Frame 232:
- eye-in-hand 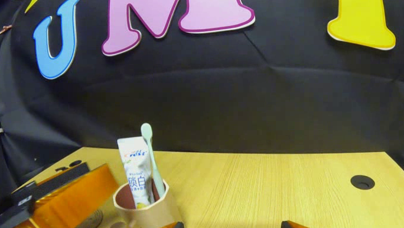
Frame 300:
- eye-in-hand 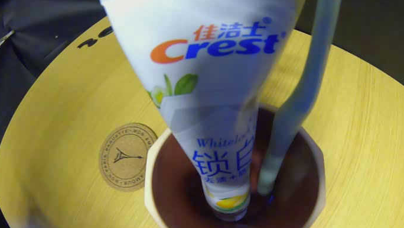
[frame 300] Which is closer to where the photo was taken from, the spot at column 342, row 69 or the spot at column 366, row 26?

The spot at column 366, row 26 is the nearer one.

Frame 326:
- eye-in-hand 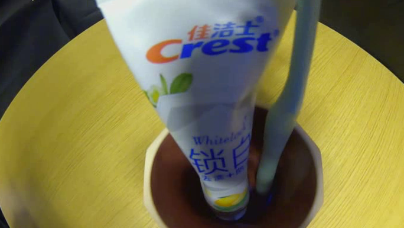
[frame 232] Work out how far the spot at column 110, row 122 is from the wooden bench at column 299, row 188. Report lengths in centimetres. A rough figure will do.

Around 56 cm.

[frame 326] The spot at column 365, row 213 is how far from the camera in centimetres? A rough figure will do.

Approximately 13 cm.

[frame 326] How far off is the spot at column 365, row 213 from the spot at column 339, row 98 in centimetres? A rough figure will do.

It's about 17 cm.

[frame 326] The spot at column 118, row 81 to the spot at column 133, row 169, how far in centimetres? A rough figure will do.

Close to 15 cm.

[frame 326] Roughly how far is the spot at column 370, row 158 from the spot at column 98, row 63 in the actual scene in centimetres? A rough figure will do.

About 44 cm, straight-line.

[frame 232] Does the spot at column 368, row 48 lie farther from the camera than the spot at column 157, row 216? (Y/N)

Y.

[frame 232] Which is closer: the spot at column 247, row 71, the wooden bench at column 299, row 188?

Should be the wooden bench at column 299, row 188.

